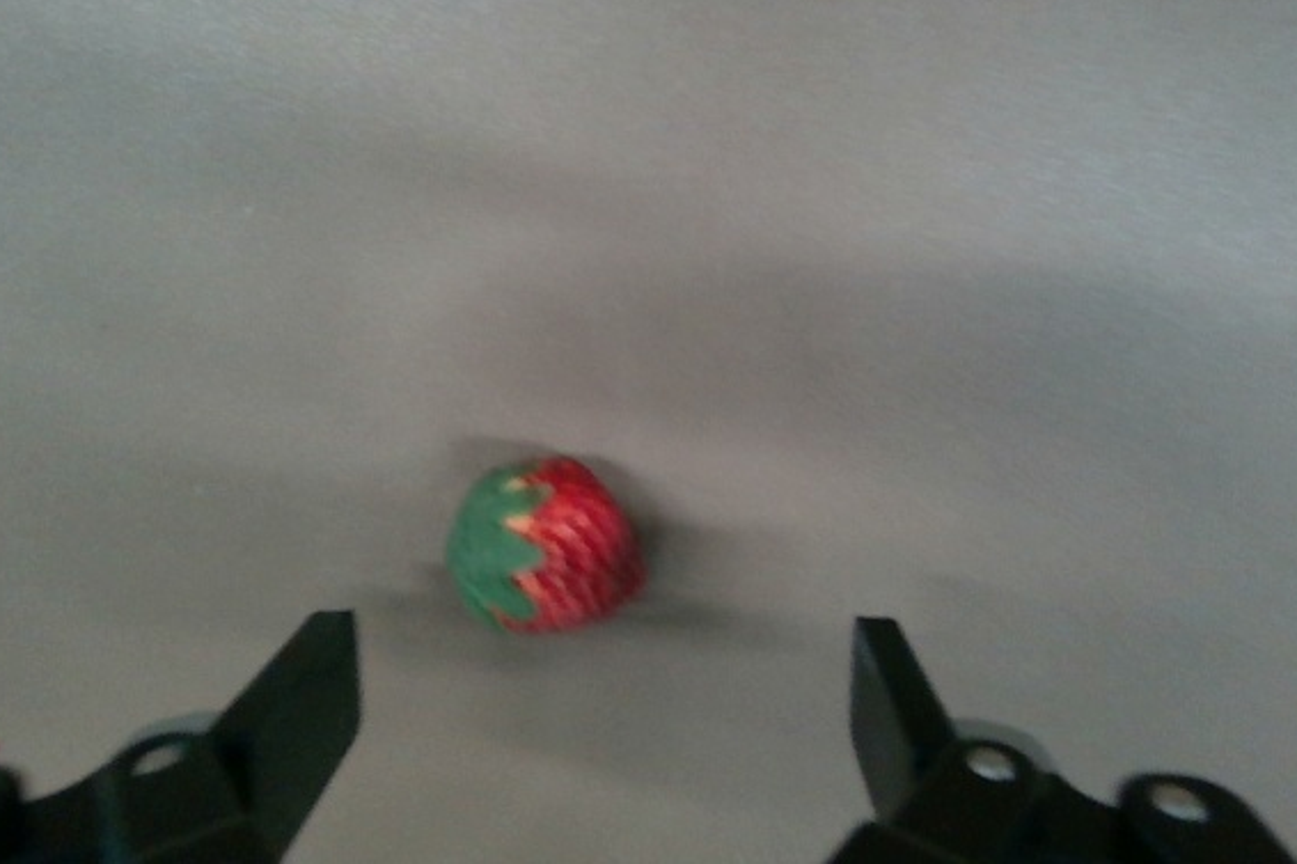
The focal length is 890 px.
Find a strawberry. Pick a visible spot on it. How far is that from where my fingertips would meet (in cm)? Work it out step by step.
Where the fingertips would meet: pixel (614, 640), depth ≈ 16.4 cm
Strawberry: pixel (541, 544), depth ≈ 15.5 cm
Ahead = object depth − fingertip depth = 15.5 − 16.4 = -0.9 cm
Right of the fingertips ≈ -1.2 cm
Down from the fingertips ≈ -2.0 cm
Straight-line distance = √(ahead² + right² + down²) = √((-0.9)² + (-1.2)² + (-2.0)²) = 2.5 cm
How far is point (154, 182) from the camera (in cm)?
14.9
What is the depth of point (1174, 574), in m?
0.169
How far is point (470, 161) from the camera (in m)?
0.150
